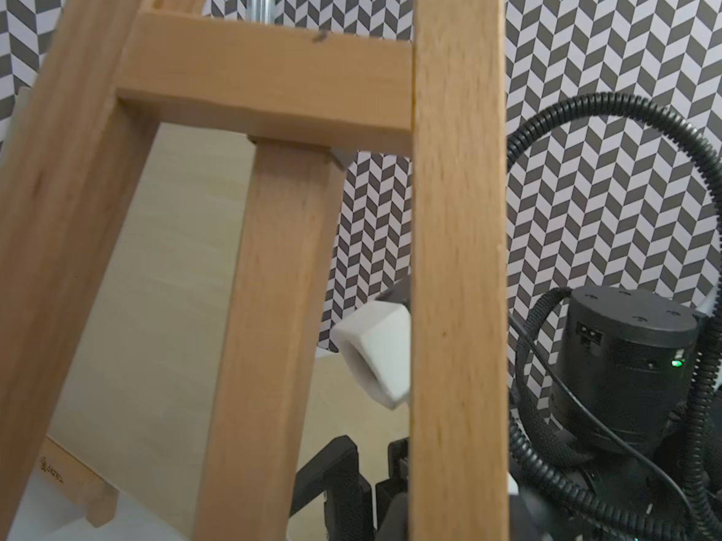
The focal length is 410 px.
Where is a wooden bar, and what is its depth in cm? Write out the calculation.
Pixel: (457, 238)
Endpoints: (413, 247), (505, 247)
Size in pixels = 505 - 413 = 92 px
Actual size ≈ 1.9 cm
Depth = focal length * actual size / size in pixels = 410 * 1.9 / 92 = 8.5 cm
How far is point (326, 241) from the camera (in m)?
0.108
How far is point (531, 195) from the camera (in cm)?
63.7
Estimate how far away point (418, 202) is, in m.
0.088
